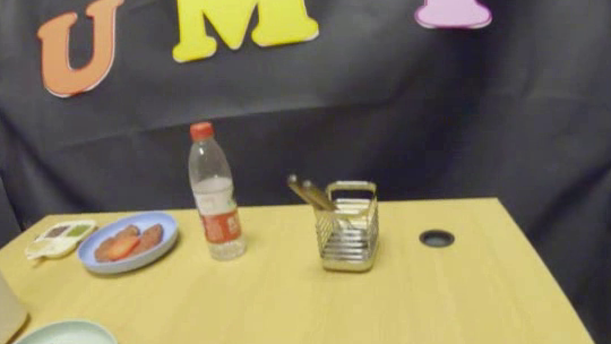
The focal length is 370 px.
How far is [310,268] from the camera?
1.663 feet

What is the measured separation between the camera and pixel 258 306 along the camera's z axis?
0.433 metres

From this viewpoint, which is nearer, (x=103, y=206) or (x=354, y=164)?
(x=354, y=164)

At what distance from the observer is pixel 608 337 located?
53.2 centimetres

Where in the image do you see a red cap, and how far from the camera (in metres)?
(203, 131), 0.503 metres

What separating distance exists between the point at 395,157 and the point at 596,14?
25.14 inches

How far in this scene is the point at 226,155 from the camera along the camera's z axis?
85.4 centimetres

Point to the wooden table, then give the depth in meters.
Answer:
(335, 316), 0.395 meters

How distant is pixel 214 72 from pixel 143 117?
0.749 ft

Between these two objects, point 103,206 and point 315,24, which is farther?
point 103,206

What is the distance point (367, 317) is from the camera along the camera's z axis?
0.385 meters

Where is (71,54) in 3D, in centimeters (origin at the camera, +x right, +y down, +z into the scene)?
(-68.1, -41.5, 83.7)

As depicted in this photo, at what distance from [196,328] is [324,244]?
0.221 metres

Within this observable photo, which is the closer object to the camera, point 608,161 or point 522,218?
point 608,161

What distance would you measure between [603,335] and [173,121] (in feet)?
3.979

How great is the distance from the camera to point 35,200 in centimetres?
95.5

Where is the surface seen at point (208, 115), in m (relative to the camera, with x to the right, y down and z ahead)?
(-0.231, -0.157, 0.842)

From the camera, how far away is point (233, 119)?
831mm

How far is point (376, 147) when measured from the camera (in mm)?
798
